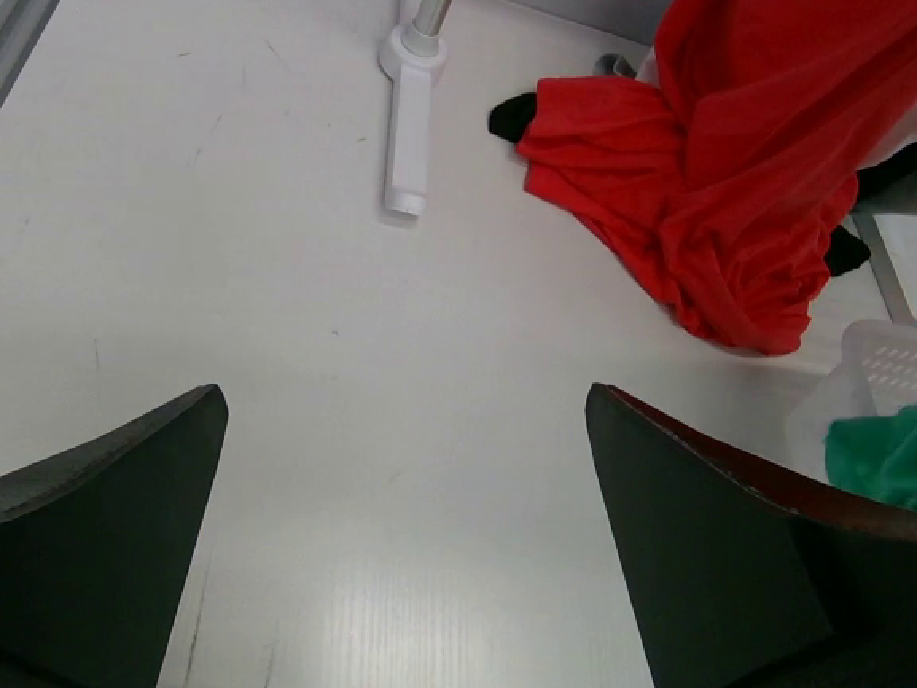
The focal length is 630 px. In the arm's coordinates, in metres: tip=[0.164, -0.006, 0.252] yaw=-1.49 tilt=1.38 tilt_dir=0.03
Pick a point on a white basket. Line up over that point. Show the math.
White basket: at (862, 389)
Going straight down, the gripper lands at: (301, 550)
Error right in the image ~ 0.348 m
Error up in the image ~ 0.097 m
Image right, in the arm's axes = (cos(yaw), sin(yaw)) = (cos(-1.49), sin(-1.49)) = (0.081, -0.997)
Image up, in the arm's axes = (-sin(yaw), cos(yaw)) = (0.997, 0.081)
Move = error right * image right + error up * image up = 0.348 * (0.081, -0.997) + 0.097 * (0.997, 0.081) = (0.125, -0.339) m
Target = tip + move = (0.164, -0.006) + (0.125, -0.339) = (0.289, -0.345) m
Distance to move = sqrt(0.125**2 + (-0.339)**2) = 0.361 m
Lined up to begin with (within 0.02 m)? 0.361 >= 0.02, so no
